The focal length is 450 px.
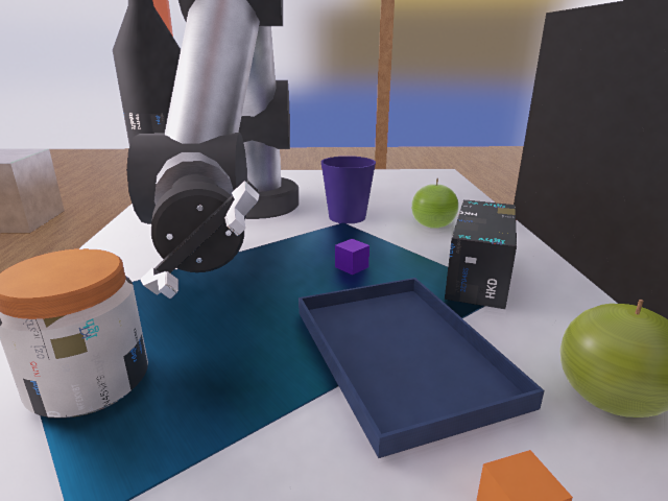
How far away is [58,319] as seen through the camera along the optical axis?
279 mm

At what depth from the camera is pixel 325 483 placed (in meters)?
0.265

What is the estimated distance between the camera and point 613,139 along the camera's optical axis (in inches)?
26.97

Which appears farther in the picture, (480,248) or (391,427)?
(480,248)

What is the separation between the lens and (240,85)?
0.498 metres

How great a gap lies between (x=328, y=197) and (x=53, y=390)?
440mm

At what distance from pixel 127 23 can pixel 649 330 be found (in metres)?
0.643

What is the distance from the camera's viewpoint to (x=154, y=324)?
416mm

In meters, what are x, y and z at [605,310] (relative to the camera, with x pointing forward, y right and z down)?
(0.311, 0.187, 0.041)

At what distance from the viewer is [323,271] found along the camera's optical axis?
0.516 m

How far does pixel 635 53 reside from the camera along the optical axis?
0.636 m

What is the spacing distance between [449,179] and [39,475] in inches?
31.47

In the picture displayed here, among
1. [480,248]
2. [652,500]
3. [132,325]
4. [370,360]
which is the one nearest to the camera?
[652,500]

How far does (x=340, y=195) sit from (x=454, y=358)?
334 mm

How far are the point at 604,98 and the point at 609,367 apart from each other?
1.882 feet

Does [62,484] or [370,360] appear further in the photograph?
[370,360]

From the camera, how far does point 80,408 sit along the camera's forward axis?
0.994ft

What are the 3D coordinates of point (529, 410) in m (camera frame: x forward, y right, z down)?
(0.315, 0.136, 0.111)

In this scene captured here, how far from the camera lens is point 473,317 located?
1.415 feet

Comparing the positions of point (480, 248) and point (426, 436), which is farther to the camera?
point (480, 248)

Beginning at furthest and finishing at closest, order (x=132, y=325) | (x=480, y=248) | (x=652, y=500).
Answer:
(x=480, y=248) > (x=132, y=325) > (x=652, y=500)

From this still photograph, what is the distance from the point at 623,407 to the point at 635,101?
52.3 cm

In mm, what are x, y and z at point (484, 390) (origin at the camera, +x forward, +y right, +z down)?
(331, 110, 103)
